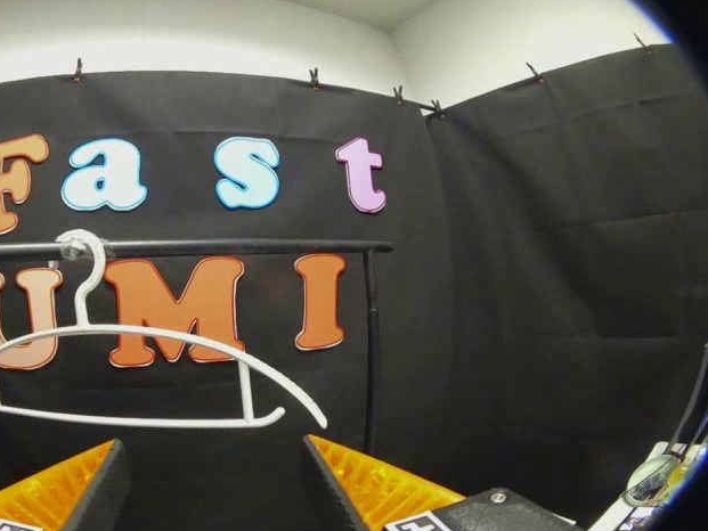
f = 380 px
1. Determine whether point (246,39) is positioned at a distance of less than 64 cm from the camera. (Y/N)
N.
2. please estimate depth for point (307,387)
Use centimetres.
106.8
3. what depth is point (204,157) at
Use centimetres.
95.9
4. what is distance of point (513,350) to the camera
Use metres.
1.269
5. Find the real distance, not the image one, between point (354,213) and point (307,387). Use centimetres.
64.8
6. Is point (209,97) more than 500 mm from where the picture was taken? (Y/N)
Y.
